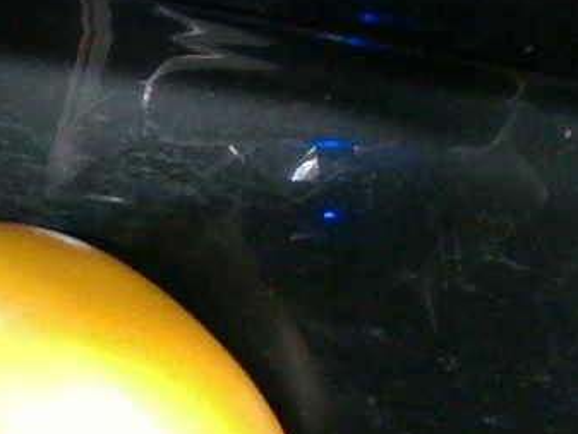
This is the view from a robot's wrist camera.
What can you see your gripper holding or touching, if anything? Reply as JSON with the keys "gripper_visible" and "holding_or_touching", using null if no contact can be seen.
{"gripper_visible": false, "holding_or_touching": null}
From the camera, how far is the spot at 518,280 (cm)?
~11.2 centimeters
Estimate the camera's range to the point at 48,74. [cm]
~11.2 centimeters
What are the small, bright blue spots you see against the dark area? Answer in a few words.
Blue lights or their reflections
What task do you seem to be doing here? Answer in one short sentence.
I can't tell what the task is, as only a smooth, rounded yellow-orange object and a dark, glossy surface are in view.
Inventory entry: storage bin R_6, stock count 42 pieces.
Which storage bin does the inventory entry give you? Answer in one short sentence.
The entry gives storage bin R_6.
Tell me the distance between the spot at 518,280 and the point at 45,196. [cm]
~8.2 centimeters
